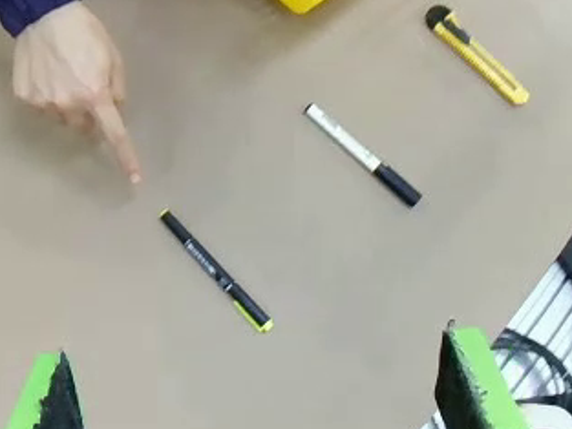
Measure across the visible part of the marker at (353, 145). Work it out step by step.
Real span ≈ 13.6 cm
Edges: (308, 105), (416, 201)
Apparent span = √((416 - 308)² + (201 - 105)²) = 144 px
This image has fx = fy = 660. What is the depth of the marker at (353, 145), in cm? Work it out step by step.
Depth = focal length · real span / apparent span = 660 · 13.6 / 144 = 62.3 cm
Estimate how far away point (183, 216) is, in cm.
56.8
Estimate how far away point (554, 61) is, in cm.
69.3
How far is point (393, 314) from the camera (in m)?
0.547
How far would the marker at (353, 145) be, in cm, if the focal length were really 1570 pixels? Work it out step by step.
Depth = focal length · real span / apparent span = 1570 · 13.6 / 144 = 148.3 cm
